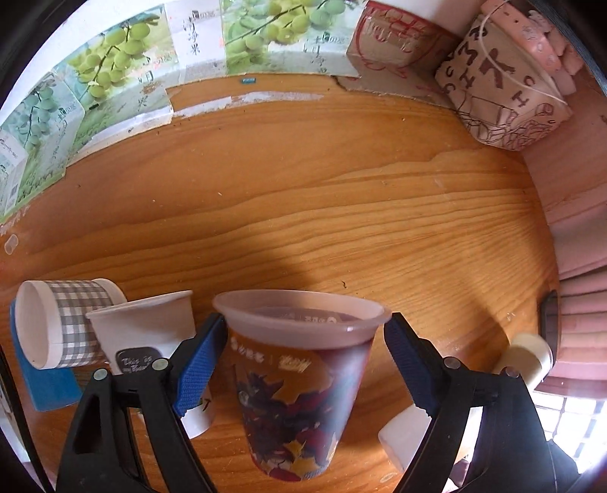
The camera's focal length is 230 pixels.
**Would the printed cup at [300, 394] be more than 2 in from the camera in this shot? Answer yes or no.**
Yes

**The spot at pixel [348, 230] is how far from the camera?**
~7.0 in

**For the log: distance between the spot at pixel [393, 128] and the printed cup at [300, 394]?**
~9.8 in

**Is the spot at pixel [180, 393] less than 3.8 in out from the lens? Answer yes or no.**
Yes

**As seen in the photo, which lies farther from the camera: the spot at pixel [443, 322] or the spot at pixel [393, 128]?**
The spot at pixel [393, 128]

